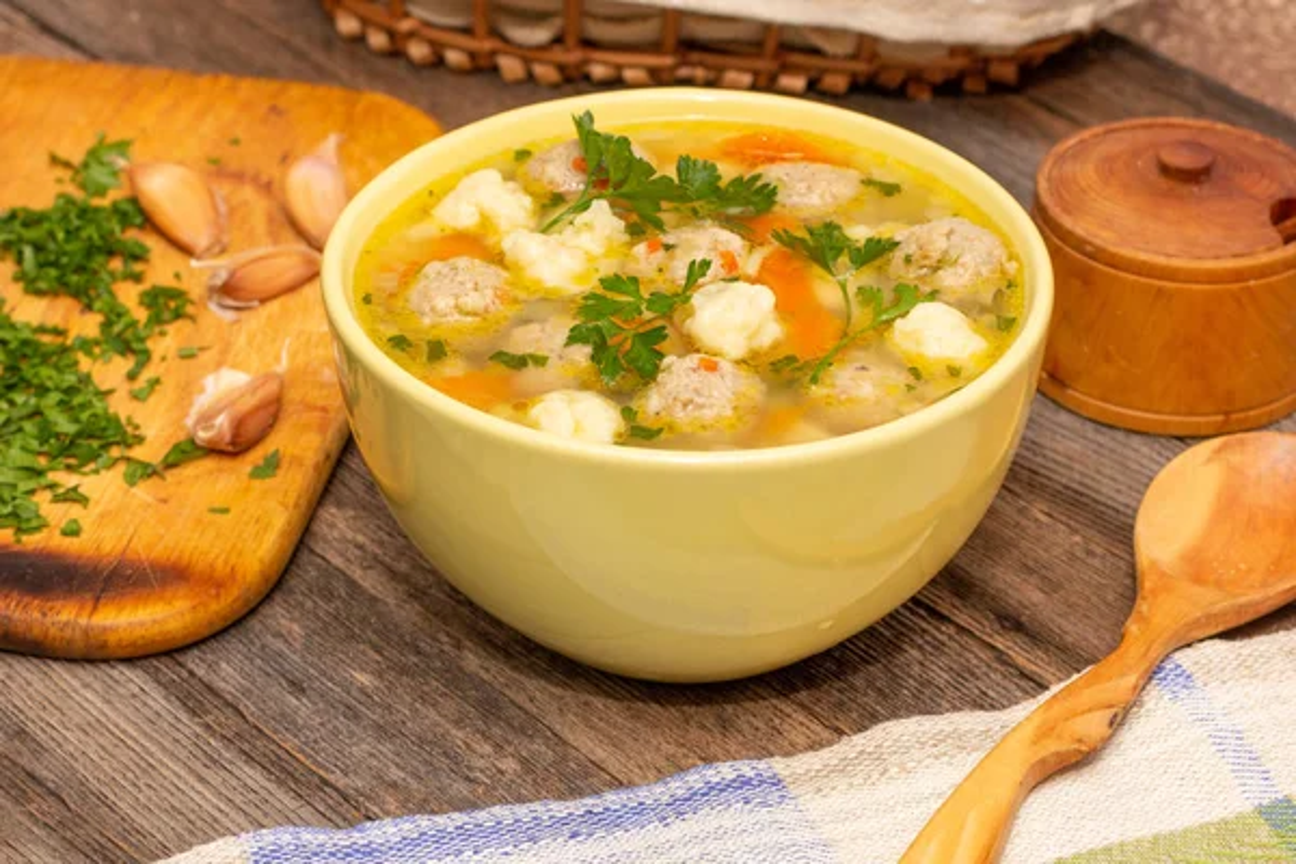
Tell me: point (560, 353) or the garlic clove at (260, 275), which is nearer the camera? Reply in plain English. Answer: Looking at point (560, 353) and the garlic clove at (260, 275), the camera sits closer to point (560, 353).
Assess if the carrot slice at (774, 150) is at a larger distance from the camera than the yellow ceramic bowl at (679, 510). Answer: Yes.
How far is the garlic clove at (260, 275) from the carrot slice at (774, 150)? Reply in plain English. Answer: The Euclidean distance from the garlic clove at (260, 275) to the carrot slice at (774, 150) measures 14.7 cm.
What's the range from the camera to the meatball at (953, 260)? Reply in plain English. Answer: From the lens, the meatball at (953, 260) is about 56.1 cm away.
